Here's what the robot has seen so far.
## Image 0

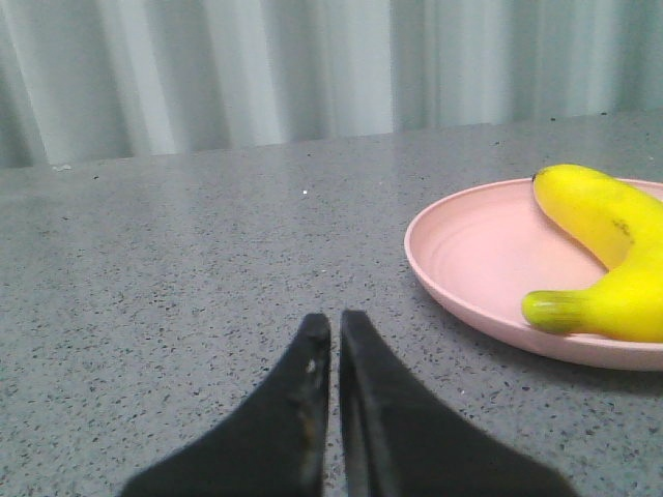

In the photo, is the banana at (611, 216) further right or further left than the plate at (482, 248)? right
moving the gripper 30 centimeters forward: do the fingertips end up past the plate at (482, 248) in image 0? Yes
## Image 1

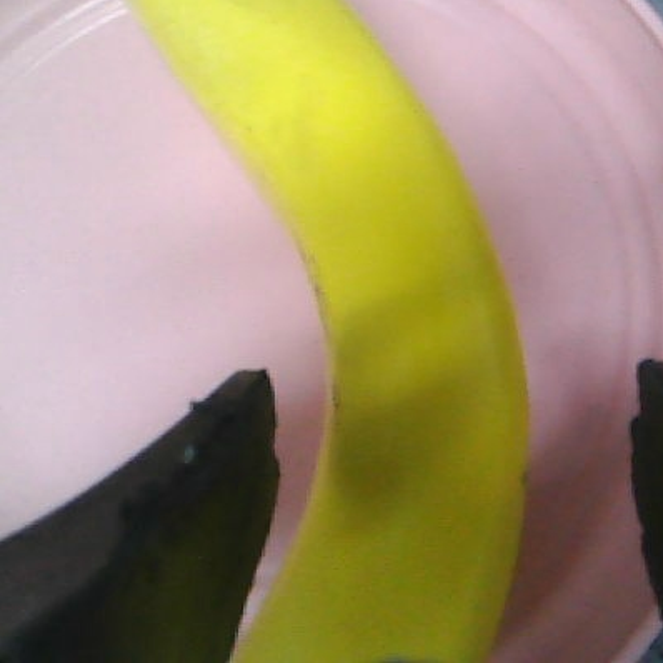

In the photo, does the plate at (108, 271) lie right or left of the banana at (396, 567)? left
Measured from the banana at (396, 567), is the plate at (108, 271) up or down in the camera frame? up
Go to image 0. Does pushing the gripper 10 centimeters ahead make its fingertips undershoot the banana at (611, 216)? Yes
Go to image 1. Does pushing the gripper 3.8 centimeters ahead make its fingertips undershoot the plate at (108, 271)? Yes
